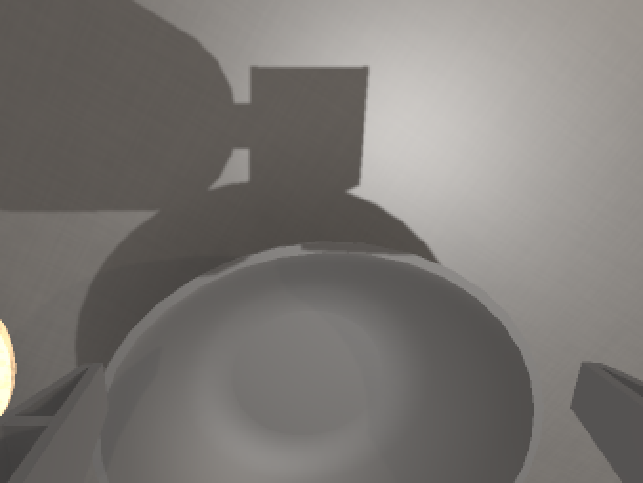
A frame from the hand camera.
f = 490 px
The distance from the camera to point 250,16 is 15 centimetres.
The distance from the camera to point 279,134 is 16 centimetres.
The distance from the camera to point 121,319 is 18 centimetres.
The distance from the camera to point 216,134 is 16 centimetres.
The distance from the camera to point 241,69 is 15 centimetres.
